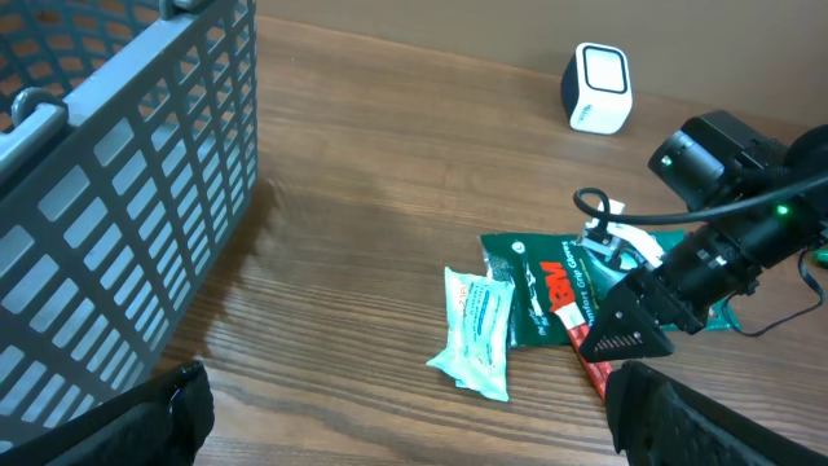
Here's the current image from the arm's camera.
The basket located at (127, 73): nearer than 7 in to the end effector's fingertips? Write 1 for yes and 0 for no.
0
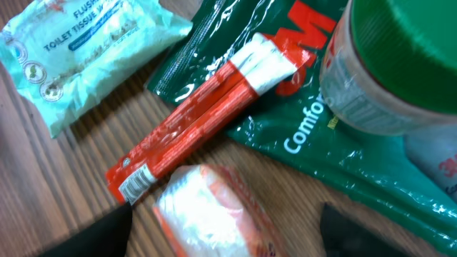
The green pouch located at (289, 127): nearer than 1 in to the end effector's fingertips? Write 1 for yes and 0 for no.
0
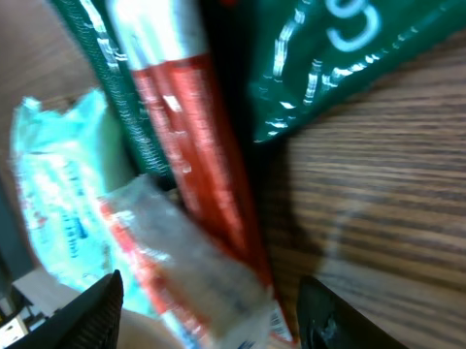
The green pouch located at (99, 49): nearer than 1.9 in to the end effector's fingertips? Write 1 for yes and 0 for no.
0
